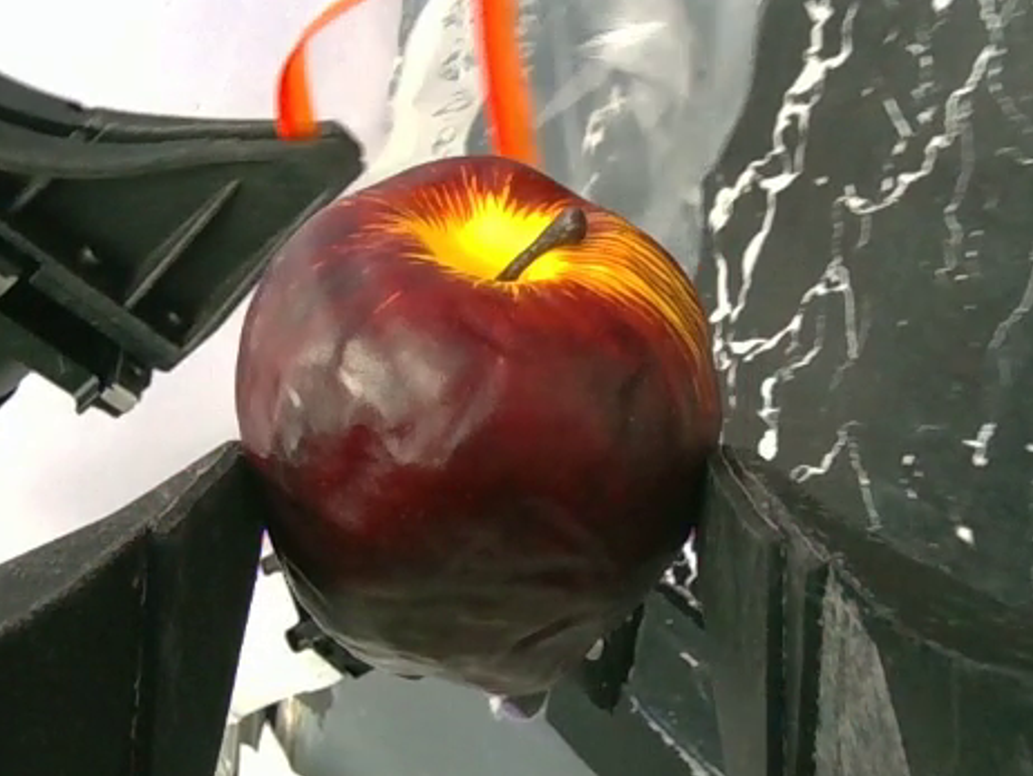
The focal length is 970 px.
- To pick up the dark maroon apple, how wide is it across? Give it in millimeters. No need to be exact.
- Approximately 66 mm
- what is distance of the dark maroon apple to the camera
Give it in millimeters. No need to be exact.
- Approximately 113 mm
